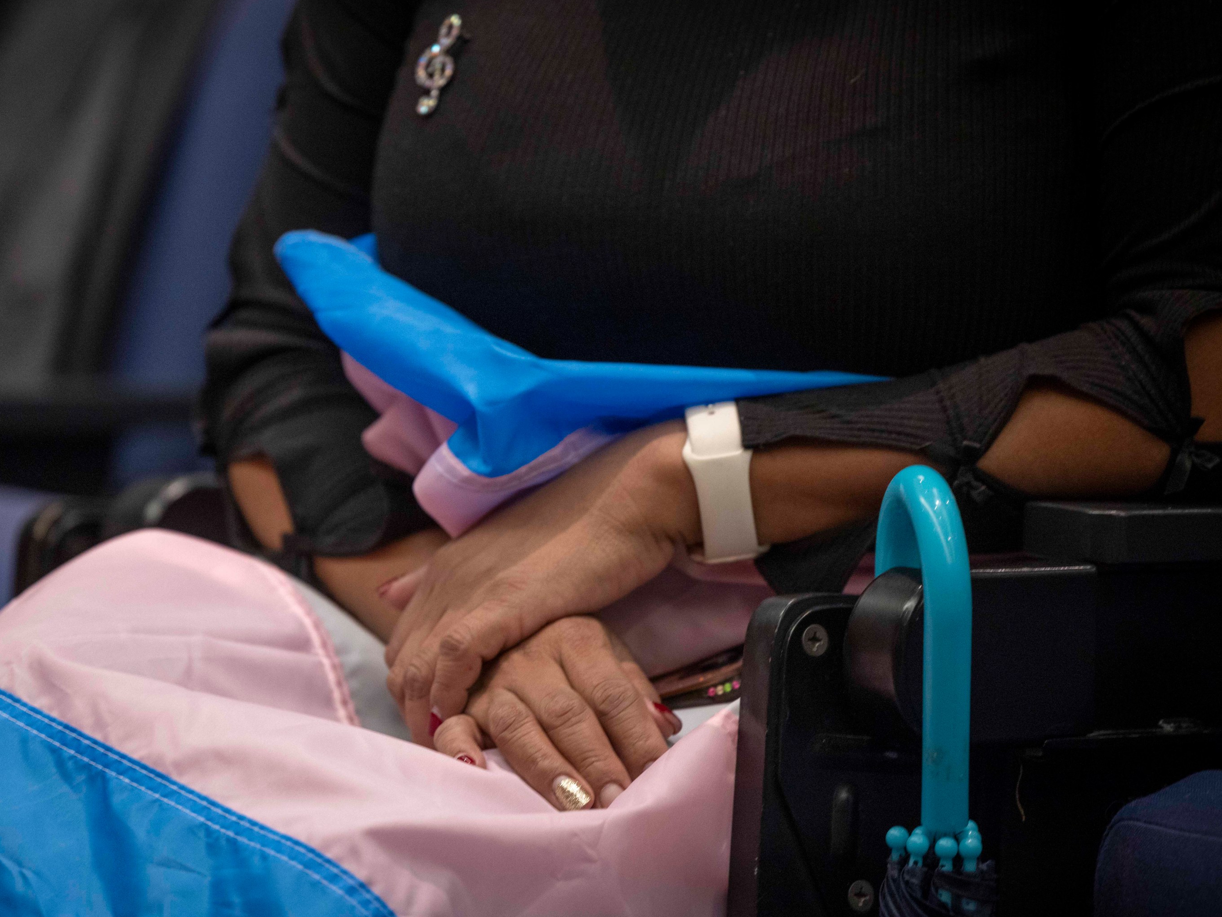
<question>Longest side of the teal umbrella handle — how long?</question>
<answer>I'd put the teal umbrella handle at 124 millimeters.</answer>
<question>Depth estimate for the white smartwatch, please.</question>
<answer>The white smartwatch sits about 733 millimeters away.</answer>
